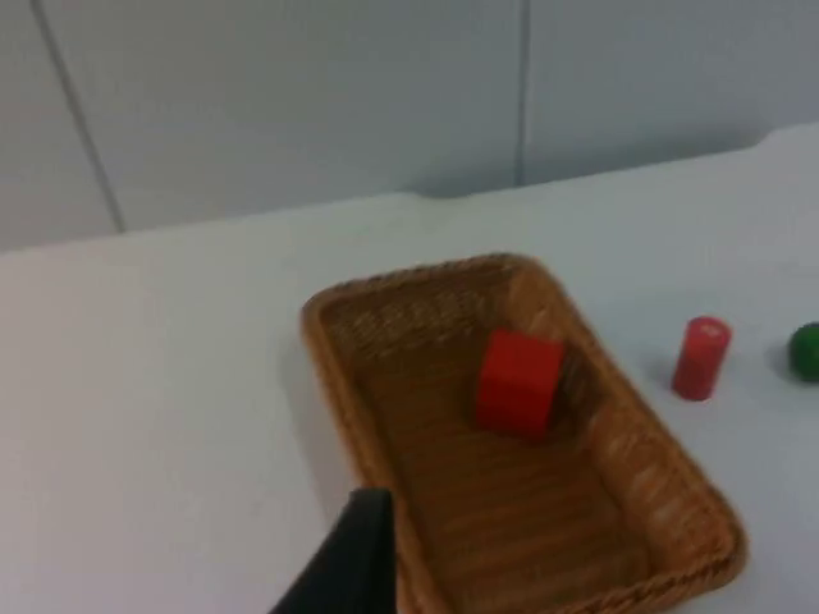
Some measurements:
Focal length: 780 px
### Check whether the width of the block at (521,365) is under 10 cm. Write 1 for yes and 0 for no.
1

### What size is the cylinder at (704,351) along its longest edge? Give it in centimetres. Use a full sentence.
At its longest, the cylinder at (704,351) measures roughly 6.4 cm.

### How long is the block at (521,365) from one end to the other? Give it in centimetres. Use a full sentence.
Along its longest axis, the block at (521,365) measures 6.9 cm.

